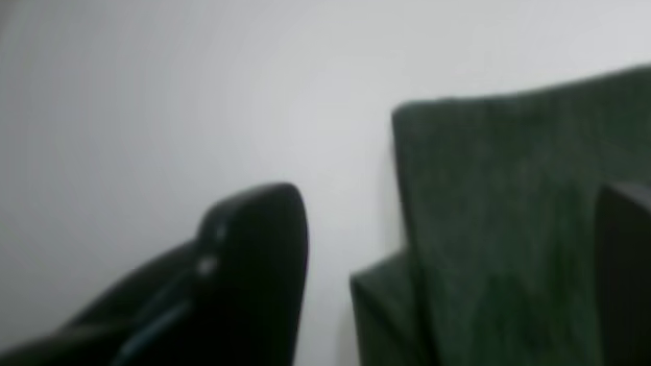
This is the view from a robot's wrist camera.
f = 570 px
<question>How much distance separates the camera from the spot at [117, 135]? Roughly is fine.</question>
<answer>23 centimetres</answer>
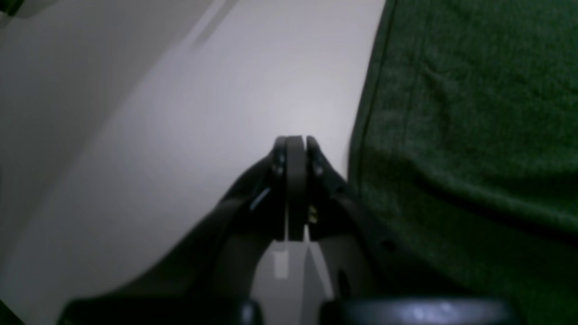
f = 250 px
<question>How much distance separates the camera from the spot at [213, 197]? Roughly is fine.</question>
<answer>17 centimetres</answer>
